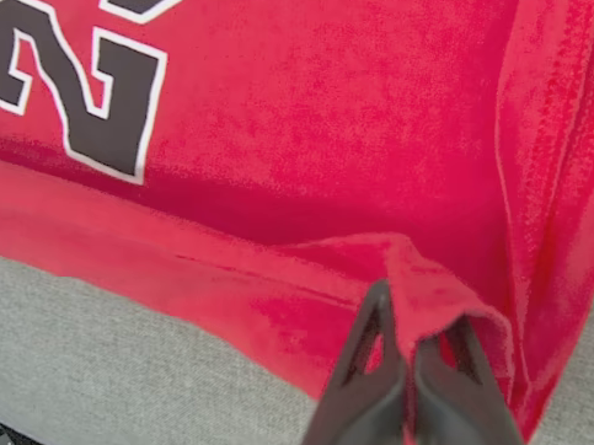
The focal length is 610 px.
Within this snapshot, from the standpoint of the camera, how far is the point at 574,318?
14.5cm

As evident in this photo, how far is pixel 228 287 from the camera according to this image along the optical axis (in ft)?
0.59

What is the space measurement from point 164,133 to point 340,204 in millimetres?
63

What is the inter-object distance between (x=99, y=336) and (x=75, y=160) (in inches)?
2.44

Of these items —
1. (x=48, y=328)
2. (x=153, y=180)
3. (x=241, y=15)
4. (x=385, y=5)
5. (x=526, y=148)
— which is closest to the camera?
(x=526, y=148)

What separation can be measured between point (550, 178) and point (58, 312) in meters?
0.18

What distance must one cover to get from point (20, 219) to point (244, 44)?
0.324 feet

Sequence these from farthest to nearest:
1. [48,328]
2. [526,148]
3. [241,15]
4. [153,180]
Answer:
[48,328], [153,180], [241,15], [526,148]

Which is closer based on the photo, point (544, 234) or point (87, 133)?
point (544, 234)

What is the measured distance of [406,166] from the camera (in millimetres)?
165

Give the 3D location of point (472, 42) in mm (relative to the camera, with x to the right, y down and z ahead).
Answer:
(46, -47, 154)

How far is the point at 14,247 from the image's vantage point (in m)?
0.23

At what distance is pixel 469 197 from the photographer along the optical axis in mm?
159

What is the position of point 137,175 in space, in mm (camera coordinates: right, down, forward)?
(-51, -15, 209)

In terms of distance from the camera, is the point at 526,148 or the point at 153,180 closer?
the point at 526,148

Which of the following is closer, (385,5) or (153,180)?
(385,5)

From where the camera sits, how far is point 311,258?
168mm

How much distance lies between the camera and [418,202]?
0.17 meters

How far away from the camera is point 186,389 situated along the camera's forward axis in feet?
0.69

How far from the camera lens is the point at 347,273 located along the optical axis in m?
0.16

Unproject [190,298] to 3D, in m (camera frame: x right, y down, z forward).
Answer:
(-0.032, 0.023, 0.190)

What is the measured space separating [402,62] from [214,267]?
7.8 centimetres

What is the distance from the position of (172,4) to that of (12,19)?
67 millimetres
